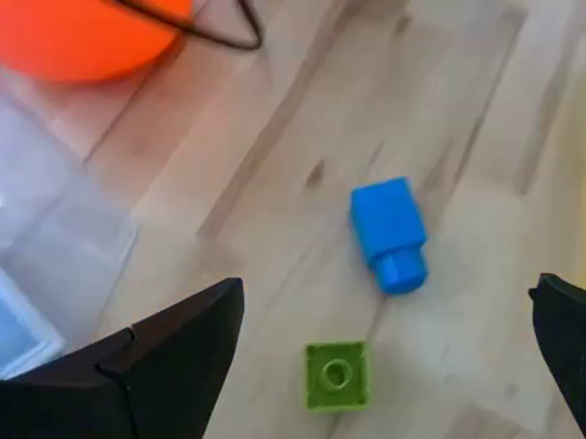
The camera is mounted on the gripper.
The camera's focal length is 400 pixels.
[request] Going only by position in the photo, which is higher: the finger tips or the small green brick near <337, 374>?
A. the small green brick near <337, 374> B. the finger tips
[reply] B
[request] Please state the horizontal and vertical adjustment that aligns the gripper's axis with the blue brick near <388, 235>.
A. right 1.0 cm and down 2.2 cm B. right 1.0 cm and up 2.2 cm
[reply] A
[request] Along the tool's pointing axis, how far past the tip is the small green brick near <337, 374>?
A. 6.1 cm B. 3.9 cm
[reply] A
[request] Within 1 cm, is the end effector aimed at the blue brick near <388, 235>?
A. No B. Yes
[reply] A
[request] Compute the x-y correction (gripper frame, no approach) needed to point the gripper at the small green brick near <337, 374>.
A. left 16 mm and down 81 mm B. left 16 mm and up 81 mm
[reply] A
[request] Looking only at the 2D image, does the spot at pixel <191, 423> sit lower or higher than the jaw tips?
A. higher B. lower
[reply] B
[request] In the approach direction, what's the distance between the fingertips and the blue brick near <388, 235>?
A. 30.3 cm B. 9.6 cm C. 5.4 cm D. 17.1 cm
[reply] B
